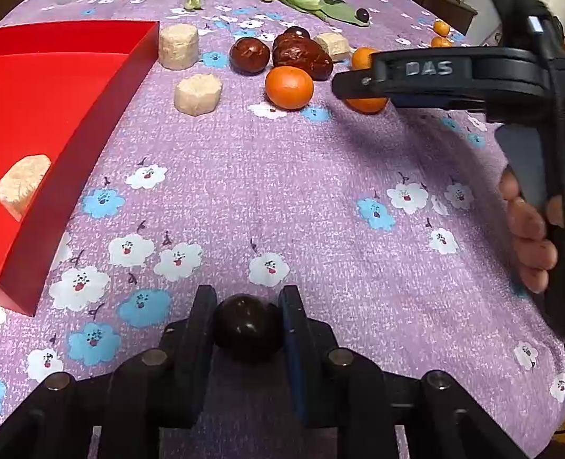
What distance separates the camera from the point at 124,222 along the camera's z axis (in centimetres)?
14.2

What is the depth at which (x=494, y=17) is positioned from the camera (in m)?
1.187

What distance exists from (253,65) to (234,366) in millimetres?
210

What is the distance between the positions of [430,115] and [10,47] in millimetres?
414

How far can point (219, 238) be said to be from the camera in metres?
0.147

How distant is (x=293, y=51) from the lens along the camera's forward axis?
0.228 meters

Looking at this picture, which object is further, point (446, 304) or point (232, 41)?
point (232, 41)

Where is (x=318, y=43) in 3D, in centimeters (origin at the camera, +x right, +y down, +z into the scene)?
(3.6, -16.5, 25.5)

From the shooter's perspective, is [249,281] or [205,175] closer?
[249,281]

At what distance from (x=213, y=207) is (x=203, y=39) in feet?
0.676

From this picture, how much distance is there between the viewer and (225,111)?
0.204 m

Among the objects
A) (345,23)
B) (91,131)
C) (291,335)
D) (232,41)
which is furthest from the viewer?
(345,23)

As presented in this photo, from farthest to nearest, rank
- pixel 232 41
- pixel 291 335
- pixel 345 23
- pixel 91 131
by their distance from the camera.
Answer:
pixel 345 23
pixel 232 41
pixel 91 131
pixel 291 335

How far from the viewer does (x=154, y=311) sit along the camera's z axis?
0.398ft

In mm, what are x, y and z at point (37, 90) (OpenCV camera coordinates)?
(-187, -107, 180)

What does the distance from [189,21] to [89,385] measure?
1.140 feet

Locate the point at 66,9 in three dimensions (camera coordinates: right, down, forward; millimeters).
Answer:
(-301, -313, 304)

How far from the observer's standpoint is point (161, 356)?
0.077 metres

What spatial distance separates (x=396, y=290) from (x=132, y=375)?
0.122m

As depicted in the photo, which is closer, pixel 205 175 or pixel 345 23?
pixel 205 175

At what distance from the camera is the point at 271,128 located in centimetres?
20.1

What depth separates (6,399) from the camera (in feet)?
0.263

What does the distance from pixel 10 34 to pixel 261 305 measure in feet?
1.105
